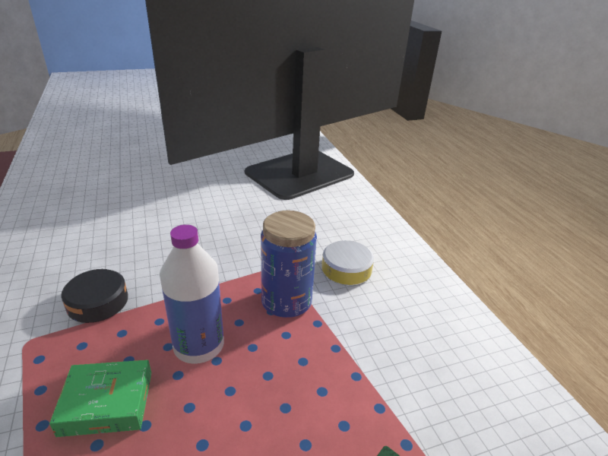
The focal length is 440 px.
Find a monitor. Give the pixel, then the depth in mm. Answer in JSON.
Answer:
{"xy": [274, 77], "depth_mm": 854}

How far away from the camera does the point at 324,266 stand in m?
0.719

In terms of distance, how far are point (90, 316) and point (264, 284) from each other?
0.244 meters

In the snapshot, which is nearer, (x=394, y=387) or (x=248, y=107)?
(x=394, y=387)

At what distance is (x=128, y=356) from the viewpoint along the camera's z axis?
574mm

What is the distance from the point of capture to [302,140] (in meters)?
0.941

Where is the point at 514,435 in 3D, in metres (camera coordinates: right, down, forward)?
(0.244, 0.241, 0.507)

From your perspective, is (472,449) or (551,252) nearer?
(472,449)

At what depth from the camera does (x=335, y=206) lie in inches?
35.98

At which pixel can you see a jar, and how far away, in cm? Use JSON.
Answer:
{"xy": [287, 263], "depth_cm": 58.0}

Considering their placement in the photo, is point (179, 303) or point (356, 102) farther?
point (356, 102)

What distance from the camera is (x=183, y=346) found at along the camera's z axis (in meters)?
0.553

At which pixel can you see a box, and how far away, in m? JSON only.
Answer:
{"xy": [102, 398], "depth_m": 0.492}

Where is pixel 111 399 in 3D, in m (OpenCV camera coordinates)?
(-0.216, 0.193, 0.492)

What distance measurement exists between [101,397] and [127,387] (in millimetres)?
28

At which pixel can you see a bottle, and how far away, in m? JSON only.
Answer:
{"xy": [191, 298], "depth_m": 0.506}

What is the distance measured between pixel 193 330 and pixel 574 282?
1.647 metres

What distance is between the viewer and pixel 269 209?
89.2cm

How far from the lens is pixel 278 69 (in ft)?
2.791

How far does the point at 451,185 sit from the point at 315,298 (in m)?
1.814

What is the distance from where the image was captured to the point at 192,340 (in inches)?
21.46
